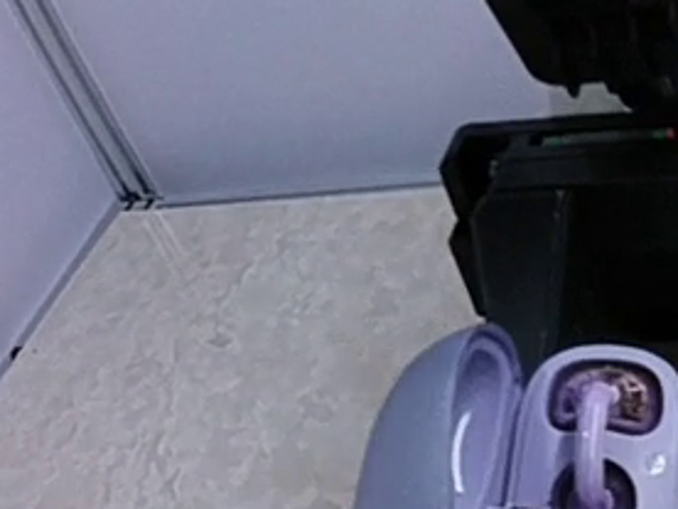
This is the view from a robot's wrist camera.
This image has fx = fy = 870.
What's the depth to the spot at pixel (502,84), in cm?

74.5 cm

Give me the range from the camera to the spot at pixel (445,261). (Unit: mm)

666 mm

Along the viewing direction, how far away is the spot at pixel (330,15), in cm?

75.4 cm

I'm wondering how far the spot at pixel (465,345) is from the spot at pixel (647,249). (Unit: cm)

6.9 cm

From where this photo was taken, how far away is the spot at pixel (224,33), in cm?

80.8 cm

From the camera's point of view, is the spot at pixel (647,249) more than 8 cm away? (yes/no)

yes

